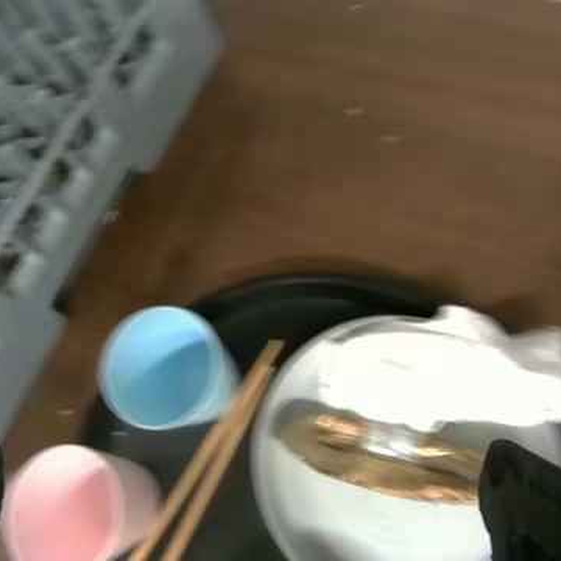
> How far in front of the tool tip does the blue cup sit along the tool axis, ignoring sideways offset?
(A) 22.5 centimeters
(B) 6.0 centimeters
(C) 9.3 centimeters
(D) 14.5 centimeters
A
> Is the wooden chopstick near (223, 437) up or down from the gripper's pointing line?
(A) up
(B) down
B
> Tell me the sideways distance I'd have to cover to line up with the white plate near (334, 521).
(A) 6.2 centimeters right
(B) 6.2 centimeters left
A
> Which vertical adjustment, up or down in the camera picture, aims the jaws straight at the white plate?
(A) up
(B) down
B
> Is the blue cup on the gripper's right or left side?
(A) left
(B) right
A
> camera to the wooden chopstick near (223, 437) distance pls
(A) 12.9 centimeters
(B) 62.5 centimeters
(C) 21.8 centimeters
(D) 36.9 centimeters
D
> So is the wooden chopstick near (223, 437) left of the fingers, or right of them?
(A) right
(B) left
B
